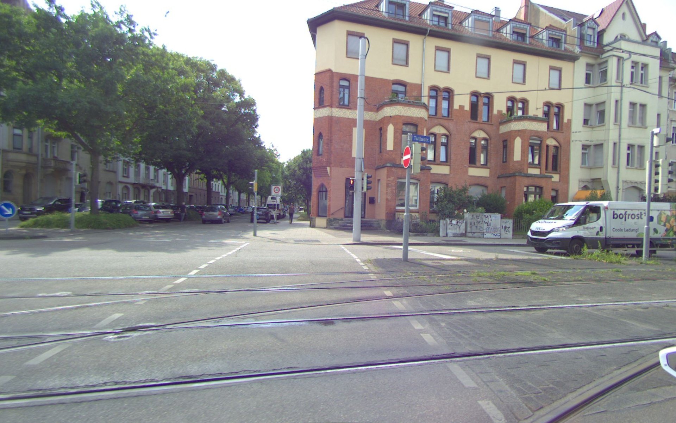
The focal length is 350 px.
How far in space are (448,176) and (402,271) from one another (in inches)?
816

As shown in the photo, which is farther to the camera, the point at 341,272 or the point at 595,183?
the point at 595,183

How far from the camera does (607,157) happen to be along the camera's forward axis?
29.3m

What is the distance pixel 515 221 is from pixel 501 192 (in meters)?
3.42

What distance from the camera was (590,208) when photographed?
1474cm

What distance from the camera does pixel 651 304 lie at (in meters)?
5.83

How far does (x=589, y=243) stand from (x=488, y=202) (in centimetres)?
1207

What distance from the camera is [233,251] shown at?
11.0 m

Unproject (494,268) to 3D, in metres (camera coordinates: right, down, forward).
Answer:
(3.98, 1.33, 8.93)

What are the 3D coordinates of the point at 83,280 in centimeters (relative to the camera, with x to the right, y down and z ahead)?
(-471, 116, 636)

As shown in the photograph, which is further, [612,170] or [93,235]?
[612,170]

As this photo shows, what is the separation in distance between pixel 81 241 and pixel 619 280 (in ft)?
51.5

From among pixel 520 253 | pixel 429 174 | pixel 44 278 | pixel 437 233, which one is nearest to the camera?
pixel 44 278

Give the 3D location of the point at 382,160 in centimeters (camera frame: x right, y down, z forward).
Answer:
(293, -358, 2407)

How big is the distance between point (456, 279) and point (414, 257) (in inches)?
105

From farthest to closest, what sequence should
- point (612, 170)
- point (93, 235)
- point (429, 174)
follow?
point (612, 170)
point (429, 174)
point (93, 235)

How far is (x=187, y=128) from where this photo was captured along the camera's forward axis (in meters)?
23.8

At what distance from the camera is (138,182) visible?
173 ft

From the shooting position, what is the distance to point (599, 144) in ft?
97.4

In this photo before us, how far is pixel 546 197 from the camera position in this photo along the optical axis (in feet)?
83.6

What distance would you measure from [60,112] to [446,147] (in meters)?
24.2

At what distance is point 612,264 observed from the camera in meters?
9.84

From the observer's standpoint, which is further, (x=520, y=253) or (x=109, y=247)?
(x=520, y=253)
